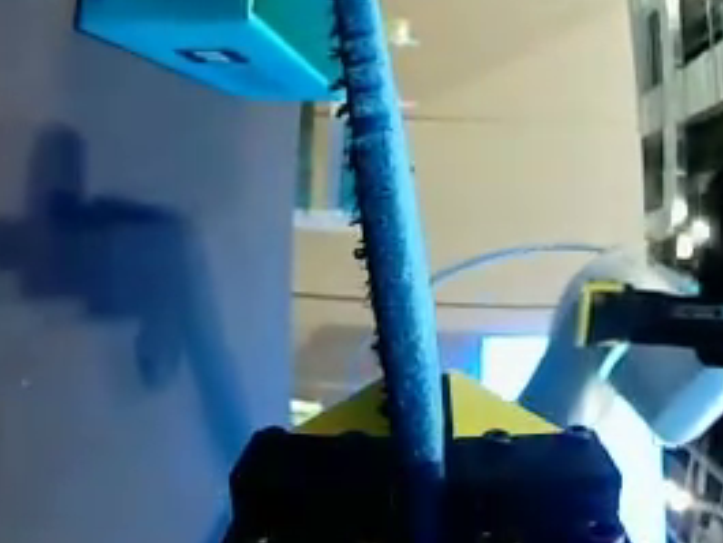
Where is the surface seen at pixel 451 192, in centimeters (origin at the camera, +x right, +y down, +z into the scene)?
(38.4, -33.6, 243.1)

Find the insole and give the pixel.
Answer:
(386, 195)

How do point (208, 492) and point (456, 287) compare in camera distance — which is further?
point (456, 287)

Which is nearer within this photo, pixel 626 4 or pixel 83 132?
pixel 83 132

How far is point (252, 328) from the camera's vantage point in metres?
0.848

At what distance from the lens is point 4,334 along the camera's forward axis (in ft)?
1.066

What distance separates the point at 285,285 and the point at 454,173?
1589mm

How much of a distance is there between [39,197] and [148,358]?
22.1cm

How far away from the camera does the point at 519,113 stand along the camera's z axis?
2.418 m

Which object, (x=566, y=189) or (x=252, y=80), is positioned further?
(x=566, y=189)

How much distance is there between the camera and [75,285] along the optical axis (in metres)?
0.405

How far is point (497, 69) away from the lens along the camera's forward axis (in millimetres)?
2454

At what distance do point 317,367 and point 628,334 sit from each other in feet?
7.154

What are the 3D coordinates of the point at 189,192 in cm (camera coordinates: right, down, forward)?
(-18.5, -7.9, 59.7)

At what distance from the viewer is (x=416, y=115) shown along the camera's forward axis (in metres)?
2.495

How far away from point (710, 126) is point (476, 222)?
4812 mm

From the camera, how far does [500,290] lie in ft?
7.721

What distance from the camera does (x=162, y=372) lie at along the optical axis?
561mm
